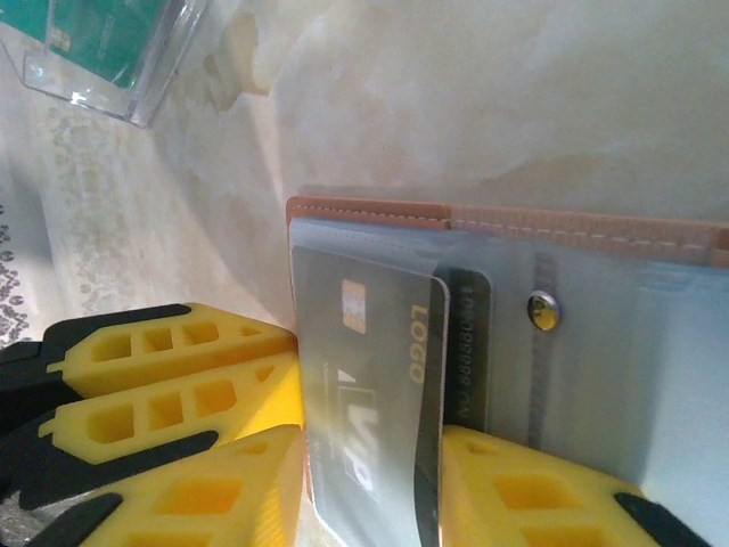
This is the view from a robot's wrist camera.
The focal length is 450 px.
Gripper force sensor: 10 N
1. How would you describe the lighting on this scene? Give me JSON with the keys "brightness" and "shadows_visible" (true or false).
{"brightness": "bright", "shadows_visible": true}
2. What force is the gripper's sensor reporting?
10 N
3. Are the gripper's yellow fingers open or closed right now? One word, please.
Open
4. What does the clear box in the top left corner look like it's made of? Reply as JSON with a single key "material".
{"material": "clear plastic"}
